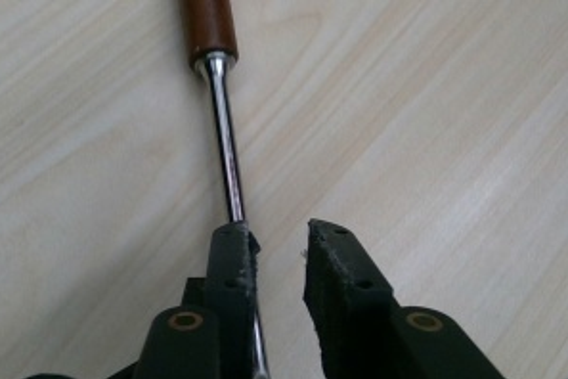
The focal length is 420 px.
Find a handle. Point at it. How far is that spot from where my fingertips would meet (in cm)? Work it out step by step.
Where the fingertips would meet: at (278, 257), depth ≈ 11.4 cm
Handle: at (207, 20), depth ≈ 13.7 cm
Forward = object depth − fingertip depth = 13.7 − 11.4 = 2.3 cm
Right of the fingertips ≈ -2.1 cm
Down from the fingertips ≈ -7.7 cm
Distance = √(forward² + right² + down²) = √(2.3² + (-2.1)² + (-7.7)²) = 8.3 cm
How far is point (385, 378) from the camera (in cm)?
7.5
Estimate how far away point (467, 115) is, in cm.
16.4
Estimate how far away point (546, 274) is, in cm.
15.9
